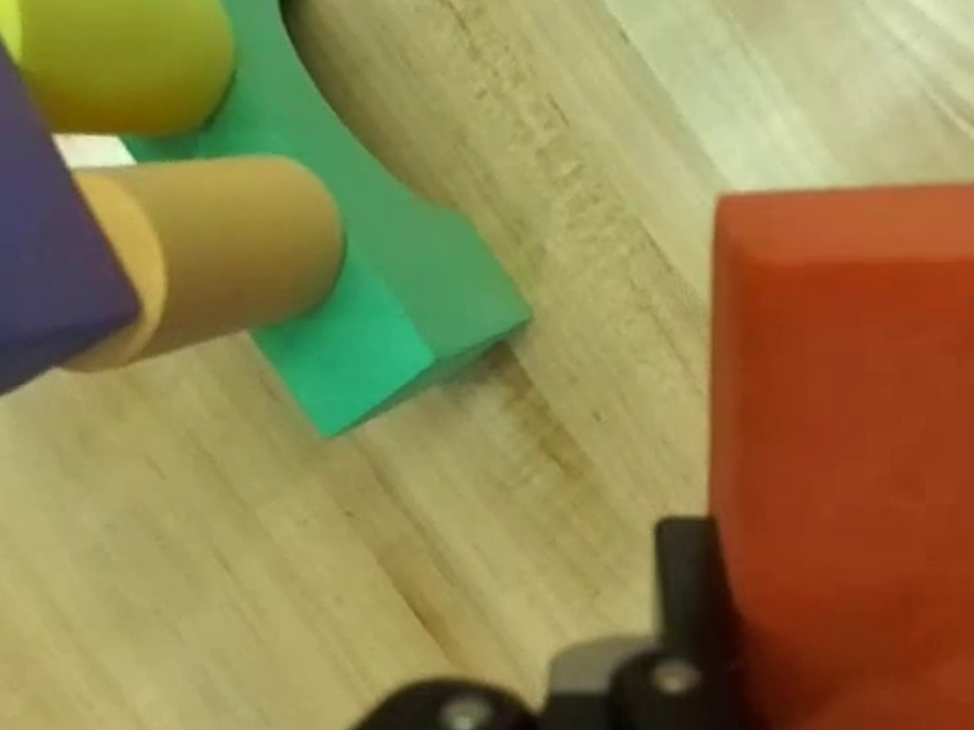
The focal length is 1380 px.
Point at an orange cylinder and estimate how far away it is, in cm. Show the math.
Location: (239, 244)
Edge pixels: (193, 163), (206, 342)
Size in pixels = √((206 - 193)² + (342 - 163)²) = 179 px
Physical size ≈ 3.6 cm
Depth = focal length × physical size / size in pixels = 1380 × 3.6 / 179 = 27.8 cm
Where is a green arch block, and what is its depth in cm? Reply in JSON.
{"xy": [391, 233], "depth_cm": 34.0}
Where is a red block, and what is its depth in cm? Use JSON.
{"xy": [907, 421], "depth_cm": 13.6}
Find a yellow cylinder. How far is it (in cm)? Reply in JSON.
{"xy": [126, 40], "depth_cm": 27.9}
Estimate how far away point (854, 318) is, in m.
0.131
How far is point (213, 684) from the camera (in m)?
0.452
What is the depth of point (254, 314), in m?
0.294
